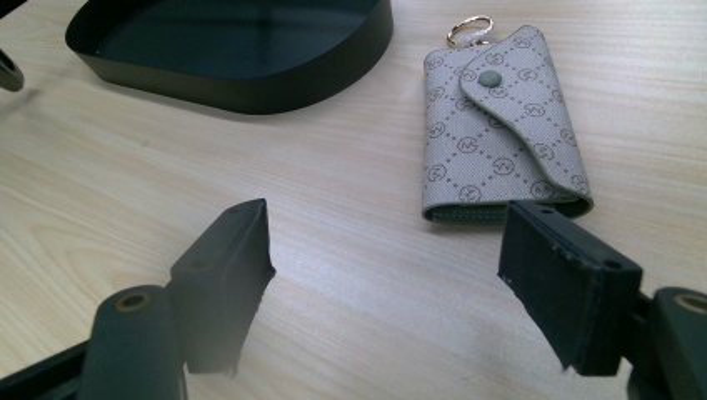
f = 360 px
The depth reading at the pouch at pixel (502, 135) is 154 mm.
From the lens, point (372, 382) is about 135 mm away.
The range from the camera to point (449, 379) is 130 mm.
